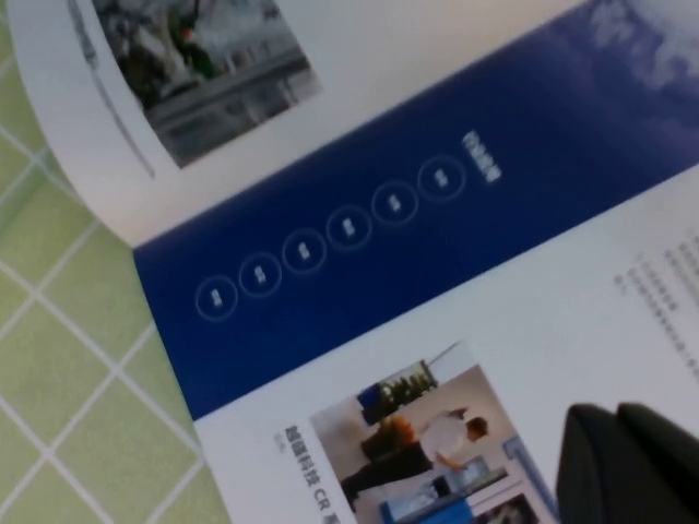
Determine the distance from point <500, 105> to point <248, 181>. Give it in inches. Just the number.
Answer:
3.7
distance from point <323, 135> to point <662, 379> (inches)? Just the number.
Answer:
5.5
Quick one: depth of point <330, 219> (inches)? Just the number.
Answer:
9.1
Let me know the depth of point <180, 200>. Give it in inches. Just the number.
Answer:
10.0
